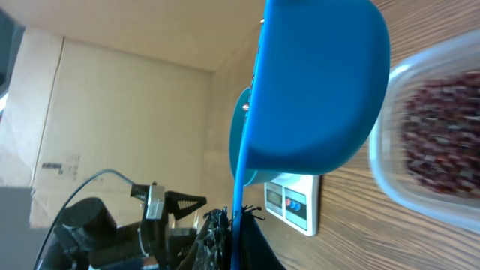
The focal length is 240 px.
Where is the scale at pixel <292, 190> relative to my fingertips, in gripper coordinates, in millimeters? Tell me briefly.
Move 89 millimetres right, 182 millimetres down and 257 millimetres forward.

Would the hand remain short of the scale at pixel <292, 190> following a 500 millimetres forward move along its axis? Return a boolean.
False

